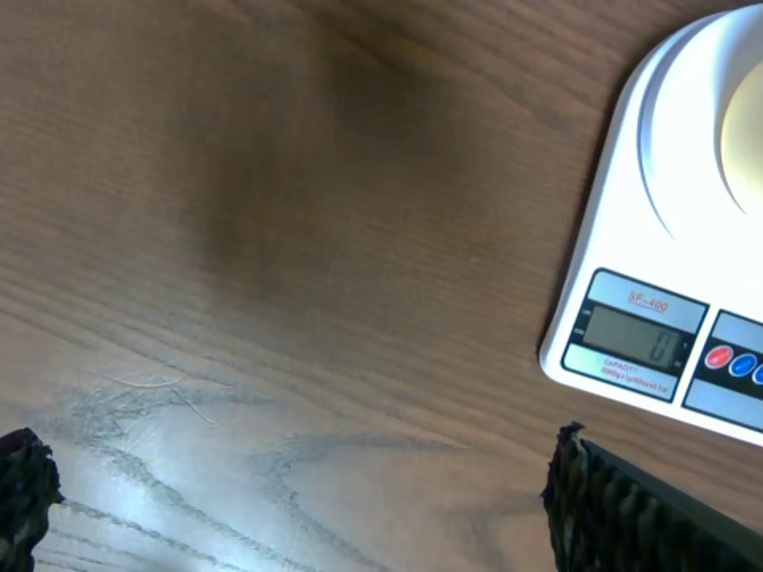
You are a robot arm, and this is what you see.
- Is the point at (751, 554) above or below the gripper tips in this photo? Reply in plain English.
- The point at (751, 554) appears below the gripper tips in the photo.
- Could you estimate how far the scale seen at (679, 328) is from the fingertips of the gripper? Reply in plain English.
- Approximately 25.8 cm.
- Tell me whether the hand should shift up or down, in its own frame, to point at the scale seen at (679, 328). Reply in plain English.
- The gripper should go down.
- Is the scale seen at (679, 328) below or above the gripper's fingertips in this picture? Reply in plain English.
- In the picture, the scale seen at (679, 328) is above the gripper's fingertips.
